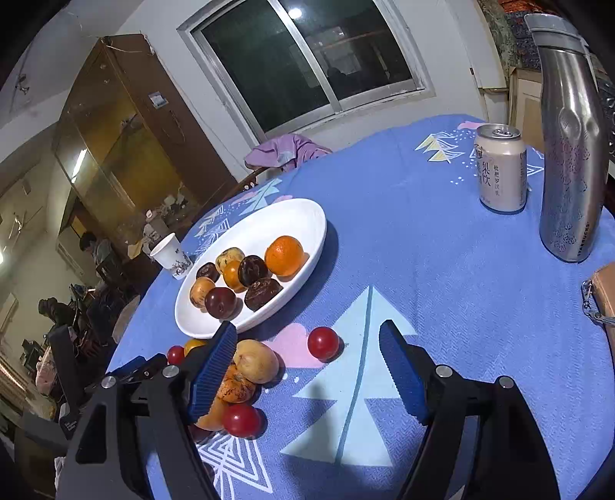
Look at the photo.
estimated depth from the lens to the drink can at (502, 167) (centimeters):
16.4
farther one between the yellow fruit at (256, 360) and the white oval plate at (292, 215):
white oval plate
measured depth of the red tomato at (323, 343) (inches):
7.0
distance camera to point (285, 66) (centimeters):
107.7
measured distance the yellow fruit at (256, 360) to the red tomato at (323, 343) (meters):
0.057
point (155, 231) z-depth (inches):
48.9
